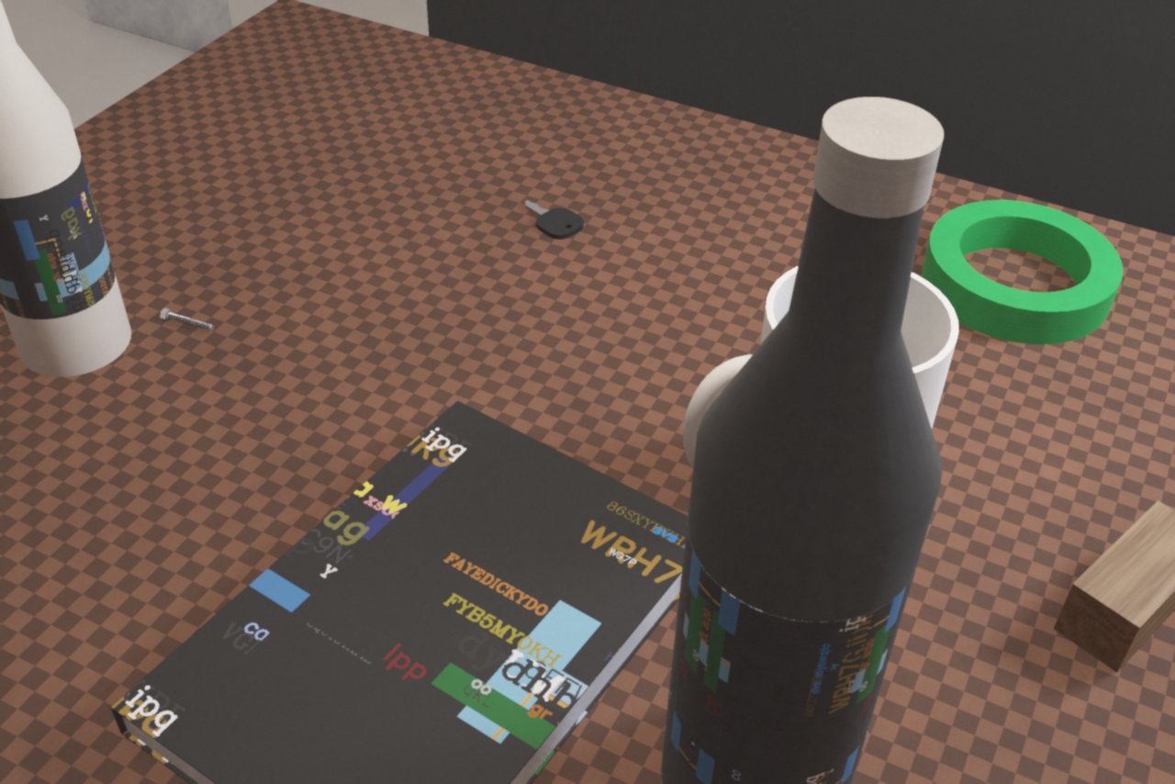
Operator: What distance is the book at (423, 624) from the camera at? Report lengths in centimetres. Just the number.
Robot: 55
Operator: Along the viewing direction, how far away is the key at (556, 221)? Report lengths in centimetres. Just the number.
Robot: 80
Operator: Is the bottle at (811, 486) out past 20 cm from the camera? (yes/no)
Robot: Yes
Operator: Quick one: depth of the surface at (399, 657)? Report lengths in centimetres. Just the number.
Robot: 54
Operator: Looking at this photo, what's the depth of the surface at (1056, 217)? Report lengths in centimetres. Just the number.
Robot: 78
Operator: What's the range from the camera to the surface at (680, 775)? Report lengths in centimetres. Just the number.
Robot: 49
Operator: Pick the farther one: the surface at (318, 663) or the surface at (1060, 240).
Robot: surface at (1060, 240)
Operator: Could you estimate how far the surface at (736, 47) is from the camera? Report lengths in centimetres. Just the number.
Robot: 113
